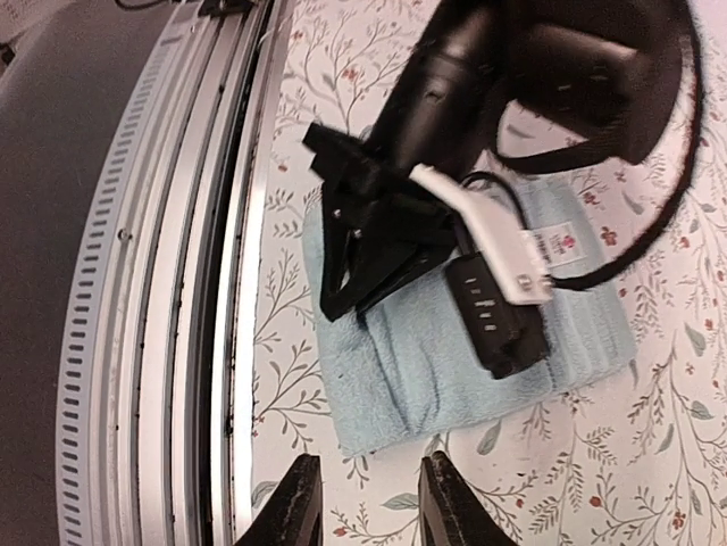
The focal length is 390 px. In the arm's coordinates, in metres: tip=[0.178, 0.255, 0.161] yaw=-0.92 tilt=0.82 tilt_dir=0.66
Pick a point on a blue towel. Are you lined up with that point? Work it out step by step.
Blue towel: pixel (404, 378)
Spot straight below the gripper: (374, 441)
Offset right in the picture ≈ 0.020 m
Offset up in the picture ≈ 0.038 m
Picture right, in the arm's axes = (cos(yaw), sin(yaw)) = (cos(-0.92), sin(-0.92)) = (0.606, -0.796)
Picture up, in the arm's axes = (-sin(yaw), cos(yaw)) = (0.796, 0.606)
Move = offset right × picture right + offset up × picture up = 0.020 × (0.606, -0.796) + 0.038 × (0.796, 0.606) = (0.042, 0.007) m
New position = tip + move = (0.178, 0.255) + (0.042, 0.007) = (0.220, 0.262) m
Distance to move = √(0.042² + 0.007²) = 0.043 m
Lined up (within 0.02 m)? 0.043 ≥ 0.02, so no
